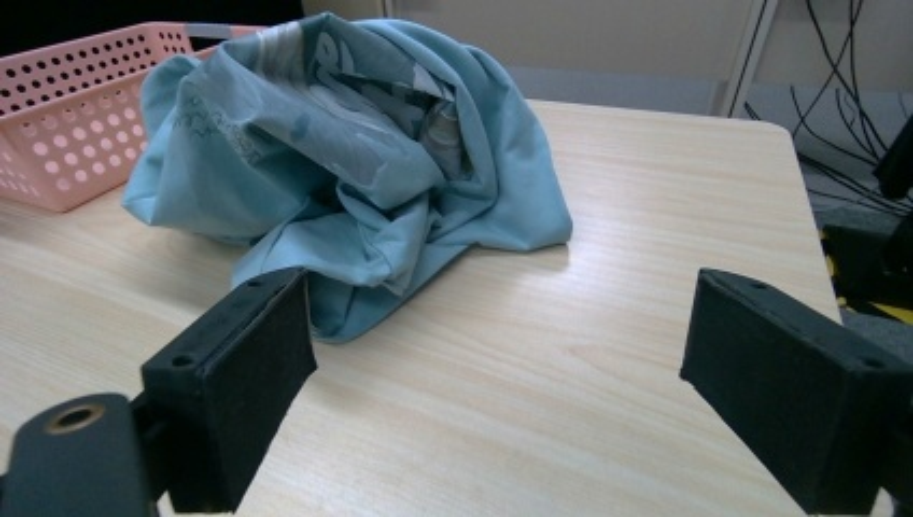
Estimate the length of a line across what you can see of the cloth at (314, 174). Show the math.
Real size ≈ 22.0 cm
Endpoints: (189, 231), (513, 84)
Apparent size = √((513 - 189)² + (231 - 84)²) = 356 px
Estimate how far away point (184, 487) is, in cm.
6.7
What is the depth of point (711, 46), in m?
1.40
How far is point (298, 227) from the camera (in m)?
0.25
